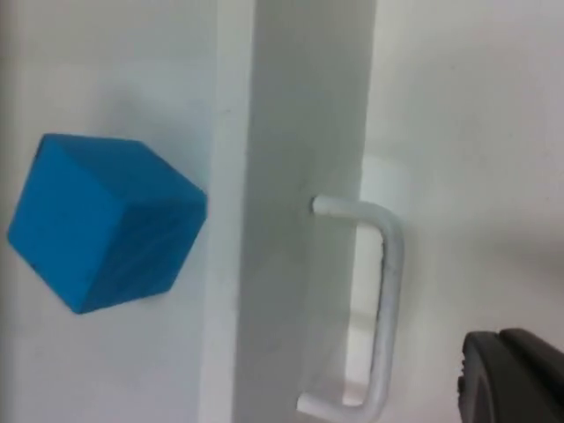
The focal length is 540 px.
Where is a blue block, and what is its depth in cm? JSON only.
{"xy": [101, 225], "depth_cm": 18.8}
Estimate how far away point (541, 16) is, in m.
0.160
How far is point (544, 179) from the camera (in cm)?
16.0
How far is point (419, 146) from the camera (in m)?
0.184
